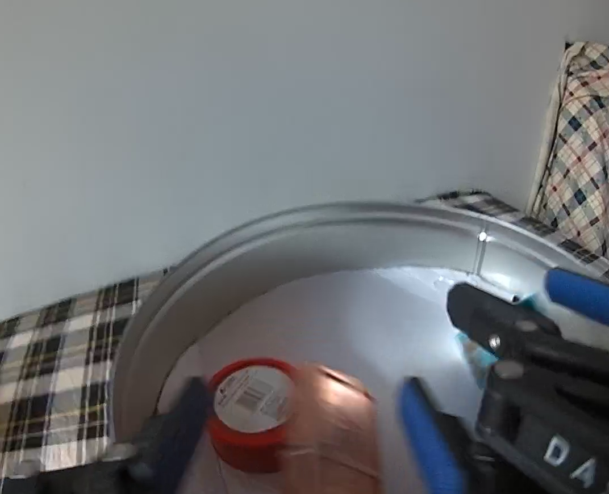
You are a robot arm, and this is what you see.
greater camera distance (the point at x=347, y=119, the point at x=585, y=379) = the point at x=347, y=119
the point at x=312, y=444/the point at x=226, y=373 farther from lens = the point at x=226, y=373
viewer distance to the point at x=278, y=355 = 203 millimetres
